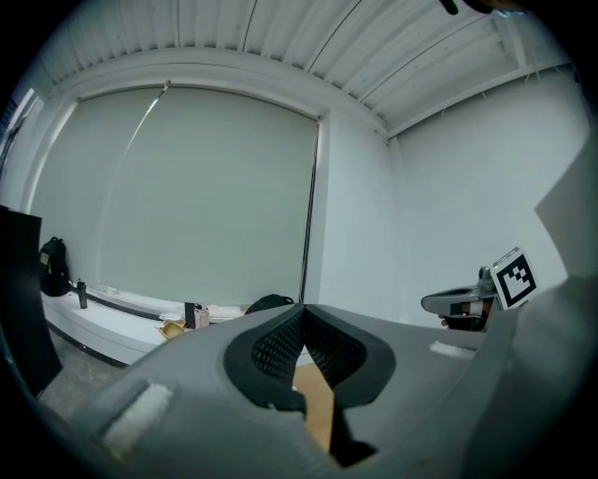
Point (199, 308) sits 74 centimeters from the camera.
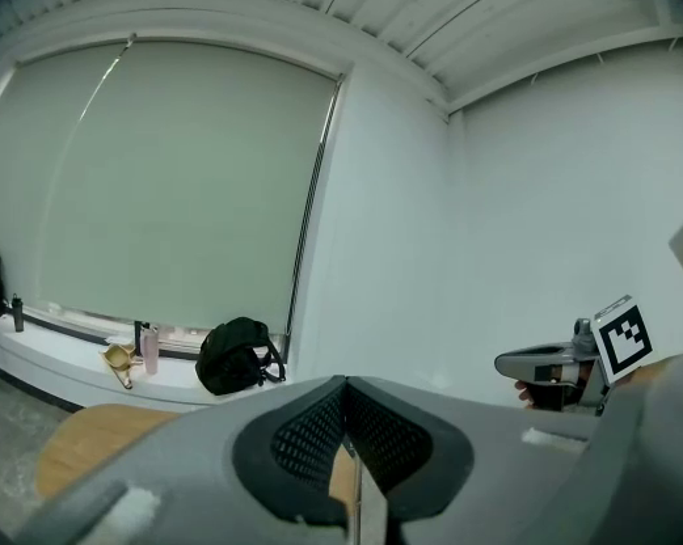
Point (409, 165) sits 126 centimeters from the camera.
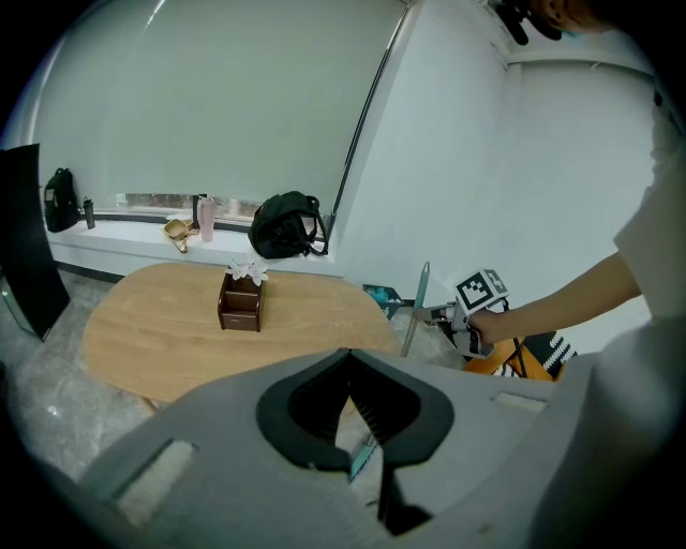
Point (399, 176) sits 82 centimeters from the camera.
